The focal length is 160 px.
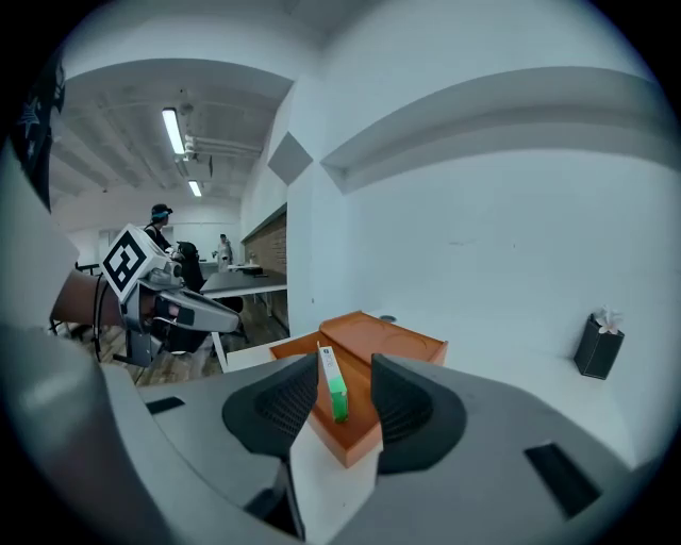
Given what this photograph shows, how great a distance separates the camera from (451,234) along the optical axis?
0.512m

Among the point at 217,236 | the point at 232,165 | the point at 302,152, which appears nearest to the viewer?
the point at 302,152

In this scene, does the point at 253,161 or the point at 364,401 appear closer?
the point at 364,401

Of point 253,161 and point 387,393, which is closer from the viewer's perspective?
point 387,393

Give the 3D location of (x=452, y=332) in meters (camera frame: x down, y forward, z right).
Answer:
(0.224, 0.516, 0.419)

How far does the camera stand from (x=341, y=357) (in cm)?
37.8

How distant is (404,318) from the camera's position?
0.681m

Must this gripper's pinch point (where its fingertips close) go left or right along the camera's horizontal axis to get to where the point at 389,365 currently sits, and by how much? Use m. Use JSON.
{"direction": "right", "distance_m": 0.035}

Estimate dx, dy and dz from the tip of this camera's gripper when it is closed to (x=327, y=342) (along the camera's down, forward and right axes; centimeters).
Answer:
(12.7, 29.4, -3.1)

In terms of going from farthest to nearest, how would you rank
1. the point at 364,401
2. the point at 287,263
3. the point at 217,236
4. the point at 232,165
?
the point at 217,236 → the point at 232,165 → the point at 287,263 → the point at 364,401

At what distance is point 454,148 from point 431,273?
504mm

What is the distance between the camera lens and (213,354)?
147.4 cm

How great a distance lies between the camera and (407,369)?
2.97 inches

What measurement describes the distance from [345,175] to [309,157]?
0.828 ft

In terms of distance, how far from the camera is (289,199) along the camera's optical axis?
1.186 m

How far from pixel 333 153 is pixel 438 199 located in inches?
24.14

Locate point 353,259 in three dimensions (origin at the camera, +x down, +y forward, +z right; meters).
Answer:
(-0.082, 0.925, 0.071)

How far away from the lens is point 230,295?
1.259m

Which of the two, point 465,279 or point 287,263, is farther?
point 287,263

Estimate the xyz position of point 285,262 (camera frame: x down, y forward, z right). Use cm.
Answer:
(-14.2, 201.8, -72.4)

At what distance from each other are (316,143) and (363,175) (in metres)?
0.362

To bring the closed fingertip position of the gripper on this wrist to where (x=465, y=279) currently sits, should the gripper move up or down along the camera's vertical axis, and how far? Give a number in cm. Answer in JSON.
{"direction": "up", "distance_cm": 3.2}

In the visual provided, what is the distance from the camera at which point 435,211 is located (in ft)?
1.801

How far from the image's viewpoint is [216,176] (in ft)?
11.406

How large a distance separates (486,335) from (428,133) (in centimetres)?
83.2

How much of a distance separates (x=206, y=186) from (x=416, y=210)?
6222 mm

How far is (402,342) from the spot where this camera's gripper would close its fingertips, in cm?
29.1
